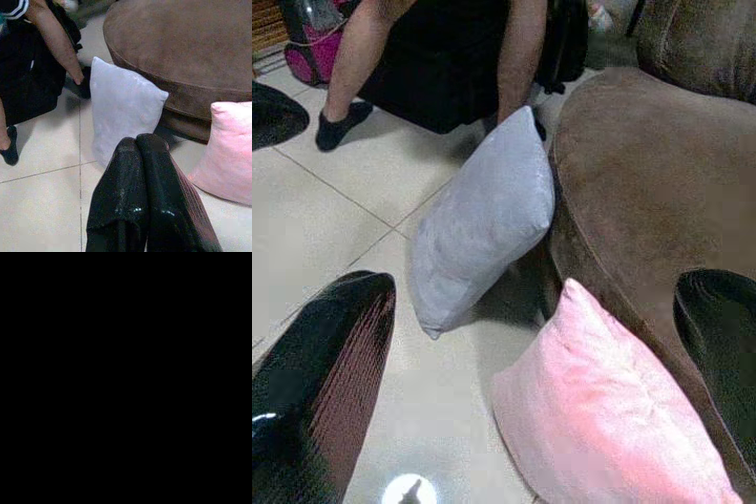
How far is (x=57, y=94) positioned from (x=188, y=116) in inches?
27.66

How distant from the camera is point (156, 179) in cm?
6.4

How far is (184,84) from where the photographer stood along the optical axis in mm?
513

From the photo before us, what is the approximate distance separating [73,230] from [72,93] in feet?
2.167

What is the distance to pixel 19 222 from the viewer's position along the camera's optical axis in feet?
2.635

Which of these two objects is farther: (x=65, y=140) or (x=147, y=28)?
(x=65, y=140)

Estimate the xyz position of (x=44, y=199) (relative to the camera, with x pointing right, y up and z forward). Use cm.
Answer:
(-32.1, -28.6, 82.9)

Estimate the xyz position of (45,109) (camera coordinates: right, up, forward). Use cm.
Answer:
(-40.2, 7.9, 106.7)

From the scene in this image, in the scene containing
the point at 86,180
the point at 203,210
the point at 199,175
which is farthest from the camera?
the point at 86,180

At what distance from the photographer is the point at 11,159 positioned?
36.91 inches

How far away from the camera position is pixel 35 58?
95.0 cm

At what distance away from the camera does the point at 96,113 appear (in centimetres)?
63.7

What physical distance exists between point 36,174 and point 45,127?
241 mm

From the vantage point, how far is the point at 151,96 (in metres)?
0.514

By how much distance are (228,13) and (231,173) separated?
36.8 centimetres

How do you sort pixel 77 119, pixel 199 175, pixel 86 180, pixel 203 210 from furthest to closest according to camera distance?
pixel 77 119
pixel 86 180
pixel 199 175
pixel 203 210

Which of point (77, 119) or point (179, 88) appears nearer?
point (179, 88)

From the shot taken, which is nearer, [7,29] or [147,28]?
[147,28]

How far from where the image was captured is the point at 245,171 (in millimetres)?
444

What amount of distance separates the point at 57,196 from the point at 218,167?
23.55 inches

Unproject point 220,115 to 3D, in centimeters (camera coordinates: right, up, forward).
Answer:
(18.2, 2.1, 41.9)

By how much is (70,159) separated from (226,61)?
0.679 metres

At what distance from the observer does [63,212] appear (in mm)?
777
